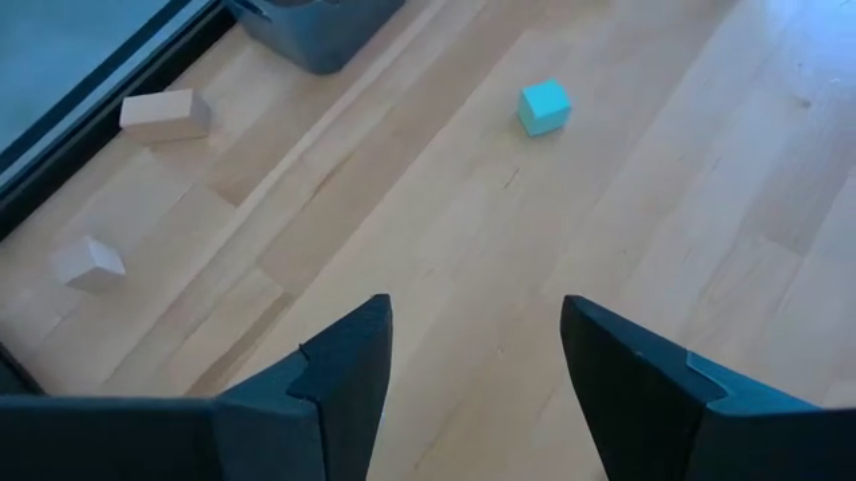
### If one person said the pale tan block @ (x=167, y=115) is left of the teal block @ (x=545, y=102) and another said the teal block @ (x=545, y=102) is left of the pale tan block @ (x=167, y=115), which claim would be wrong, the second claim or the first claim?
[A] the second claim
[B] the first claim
[A] the second claim

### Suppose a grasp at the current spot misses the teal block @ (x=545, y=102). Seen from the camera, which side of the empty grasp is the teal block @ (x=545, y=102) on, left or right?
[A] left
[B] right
[B] right

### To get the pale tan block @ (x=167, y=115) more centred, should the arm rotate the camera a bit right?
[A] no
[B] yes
[A] no

